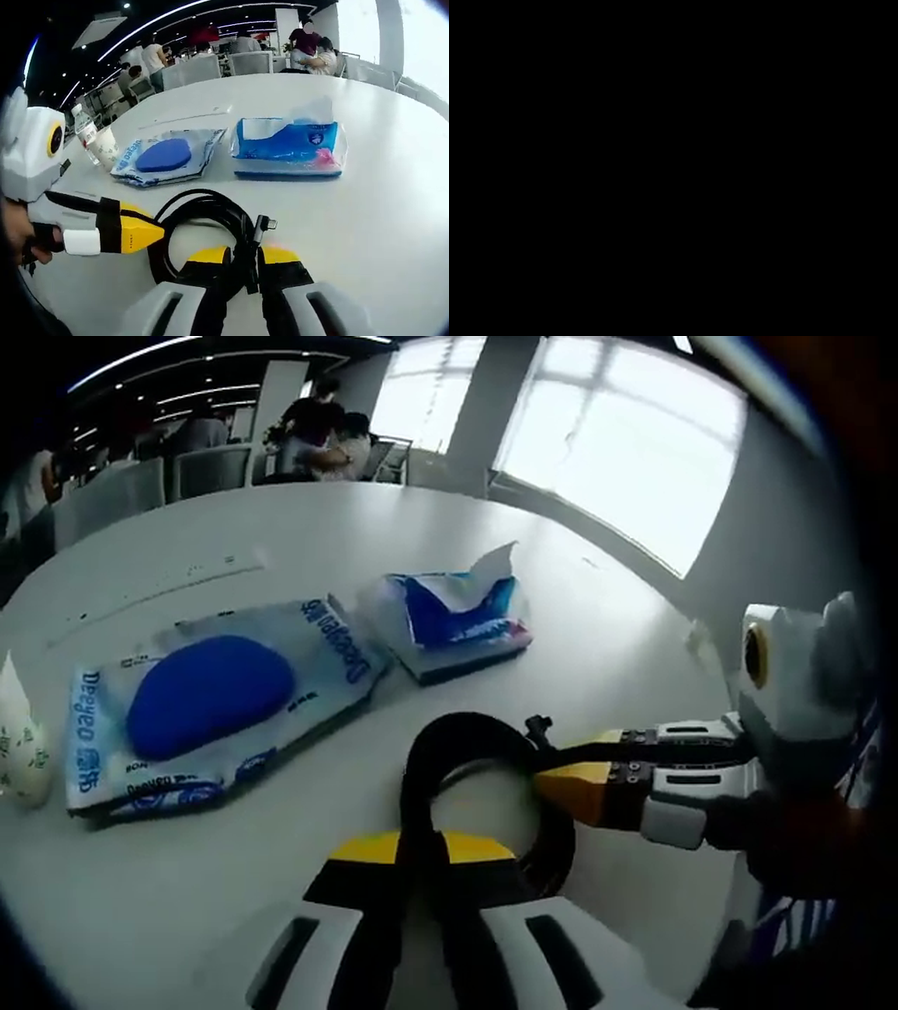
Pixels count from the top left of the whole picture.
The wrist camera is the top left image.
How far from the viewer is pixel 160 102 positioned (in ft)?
2.320

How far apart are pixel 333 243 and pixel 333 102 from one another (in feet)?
1.329

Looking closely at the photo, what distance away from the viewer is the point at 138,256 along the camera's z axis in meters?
0.142

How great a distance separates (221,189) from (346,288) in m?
0.175

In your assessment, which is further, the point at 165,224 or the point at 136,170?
the point at 136,170

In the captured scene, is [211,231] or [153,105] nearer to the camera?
[211,231]

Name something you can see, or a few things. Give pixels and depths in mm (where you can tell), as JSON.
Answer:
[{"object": "tissue pack", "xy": [291, 146], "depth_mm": 180}, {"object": "clear packet", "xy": [166, 158]}, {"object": "table", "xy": [408, 218]}, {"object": "coiled cable", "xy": [204, 218]}]

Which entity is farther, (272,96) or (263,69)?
(263,69)

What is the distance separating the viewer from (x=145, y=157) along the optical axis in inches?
10.62

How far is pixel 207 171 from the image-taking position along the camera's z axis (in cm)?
22.4

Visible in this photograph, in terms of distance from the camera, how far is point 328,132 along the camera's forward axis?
0.173 metres

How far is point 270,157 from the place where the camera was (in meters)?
0.183

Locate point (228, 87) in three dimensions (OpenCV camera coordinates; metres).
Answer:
(0.011, -0.330, 0.603)

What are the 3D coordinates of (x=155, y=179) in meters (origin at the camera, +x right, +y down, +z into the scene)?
(-0.103, 0.016, 0.222)

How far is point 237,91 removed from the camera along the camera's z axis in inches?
20.81

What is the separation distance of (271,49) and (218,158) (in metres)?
5.306

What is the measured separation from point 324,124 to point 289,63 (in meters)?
2.811

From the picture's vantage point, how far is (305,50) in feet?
5.994
